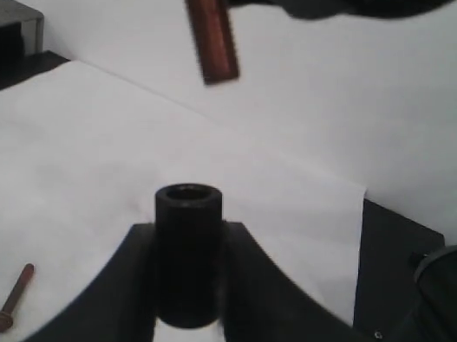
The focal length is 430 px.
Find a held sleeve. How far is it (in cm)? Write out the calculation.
Location: (189, 206)
Opposite edges: (189, 183), (189, 328)
Size in the image = 328 - 183 = 145 px
Real size ≈ 3.6 cm
Depth = focal length × real size / size in the image = 430 × 3.6 / 145 = 10.7 cm
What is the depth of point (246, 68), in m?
0.68
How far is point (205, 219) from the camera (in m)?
0.10
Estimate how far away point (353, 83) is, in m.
0.63
